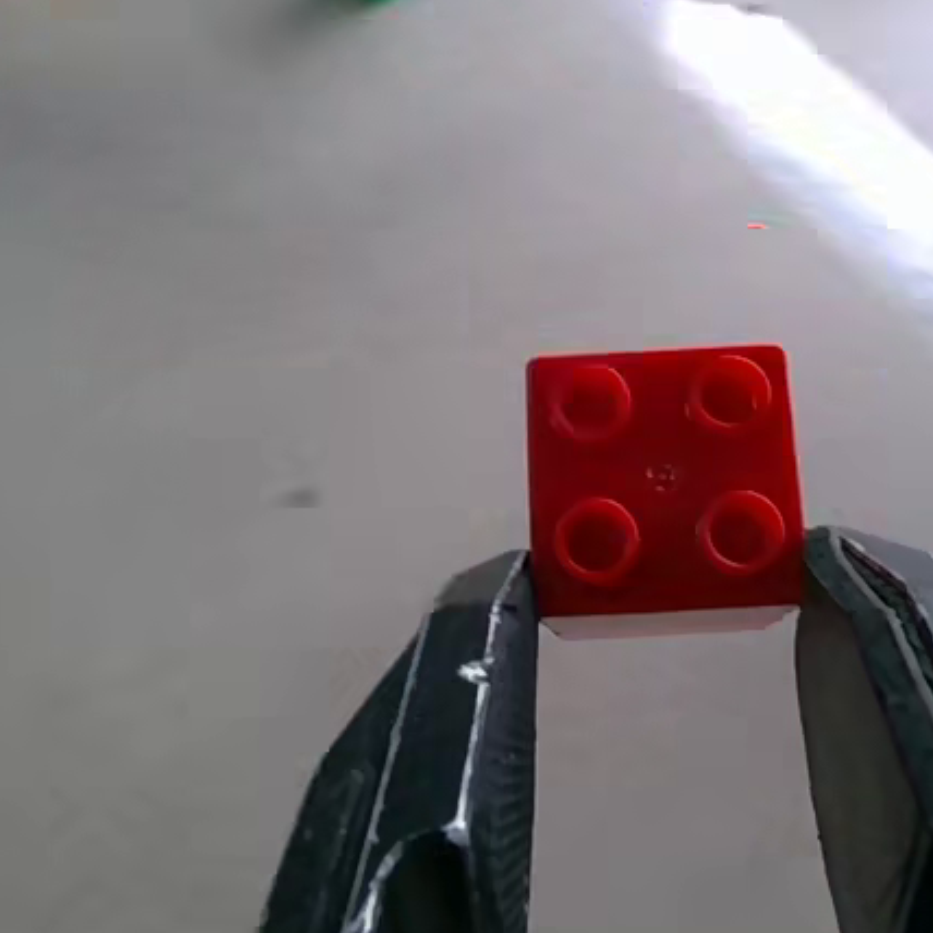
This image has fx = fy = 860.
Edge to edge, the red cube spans 3.0 cm.
